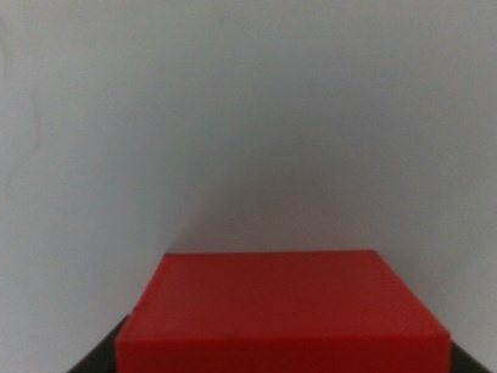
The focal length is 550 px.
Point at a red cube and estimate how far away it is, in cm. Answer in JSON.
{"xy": [283, 345], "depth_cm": 8.8}
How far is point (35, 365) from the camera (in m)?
0.133
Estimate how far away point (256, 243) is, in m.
0.127
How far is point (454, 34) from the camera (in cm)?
11.8
